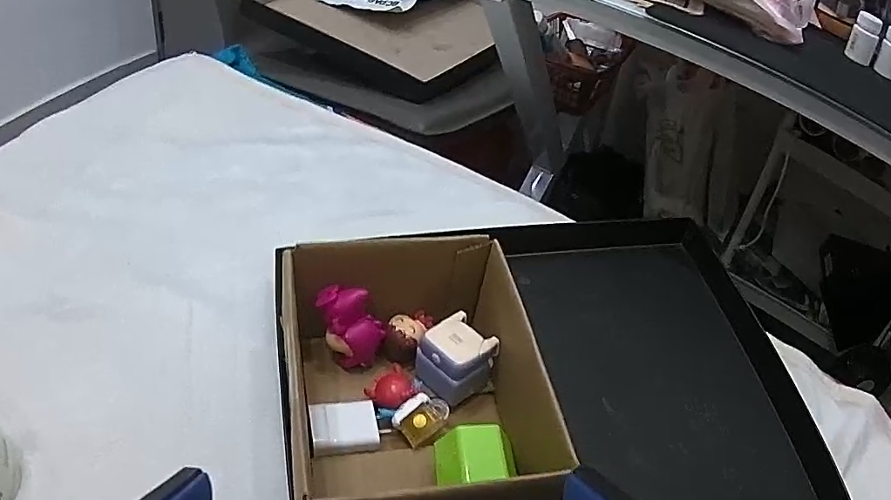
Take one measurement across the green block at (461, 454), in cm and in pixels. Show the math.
True span ~ 5.0 cm
Endpoints: (433, 458), (511, 449)
Span in the image = sqrt((511 - 433)**2 + (458 - 449)**2) = 79 px
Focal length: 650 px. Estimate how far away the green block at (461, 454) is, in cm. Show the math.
Distance = focal length * true span / span in the image = 650 * 5.0 / 79 = 41.1 cm
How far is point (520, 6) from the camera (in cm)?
59.8
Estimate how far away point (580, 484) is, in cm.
12.5
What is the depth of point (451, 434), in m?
0.395
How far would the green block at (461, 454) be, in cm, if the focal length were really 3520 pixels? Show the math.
Distance = focal length * true span / span in the image = 3520 * 5.0 / 79 = 222.8 cm
